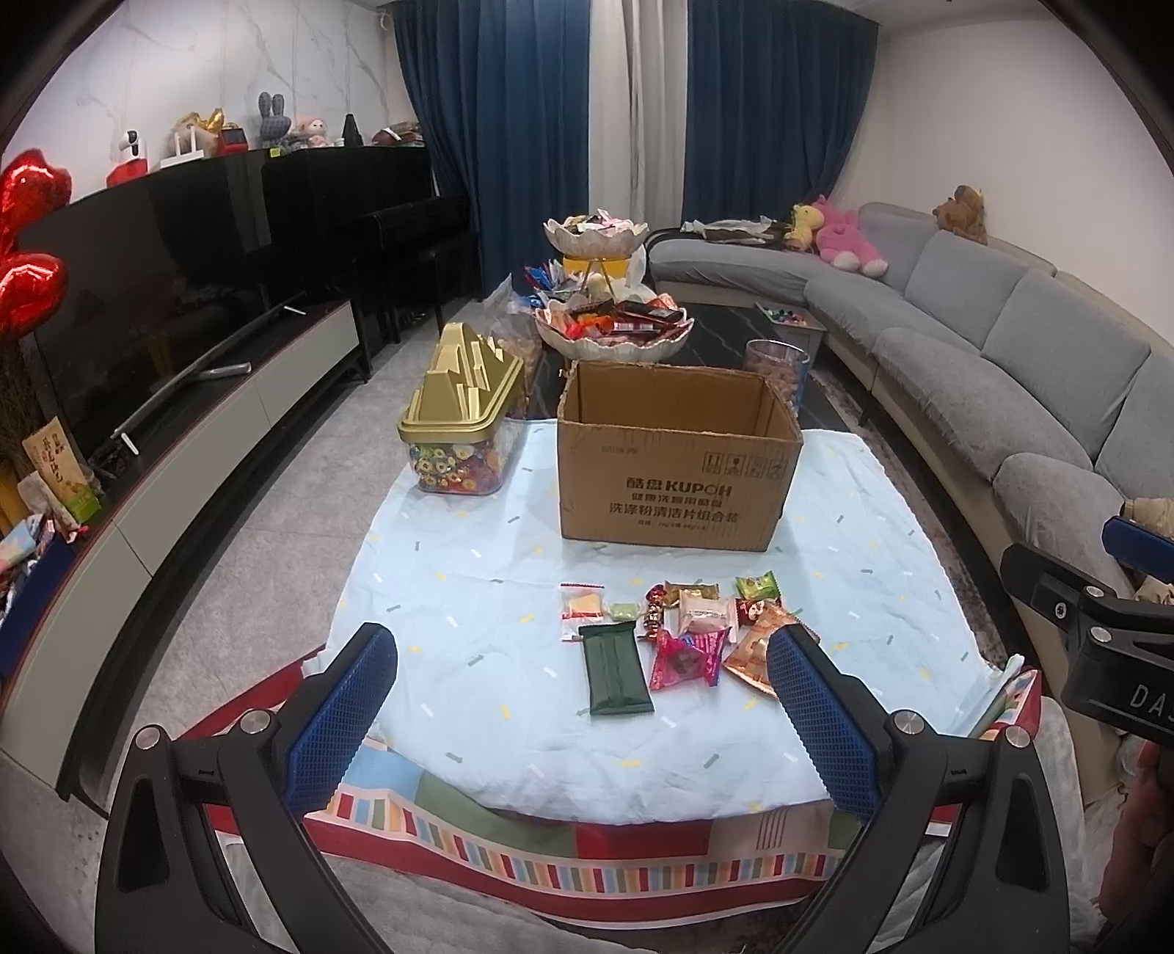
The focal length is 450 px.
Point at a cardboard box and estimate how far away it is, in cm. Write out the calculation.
Pixel: (666, 455)
Edge pixels: (558, 450), (797, 462)
Span in pixels = √((797 - 558)² + (462 - 450)²) = 239 px
True span ≈ 22.9 cm
Distance = focal length · true span / span in pixels = 450 · 22.9 / 239 = 43.1 cm
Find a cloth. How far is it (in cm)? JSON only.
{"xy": [486, 704], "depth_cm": 35.6}
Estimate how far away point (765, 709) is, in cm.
34.0
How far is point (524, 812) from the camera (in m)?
0.292
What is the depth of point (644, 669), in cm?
38.1
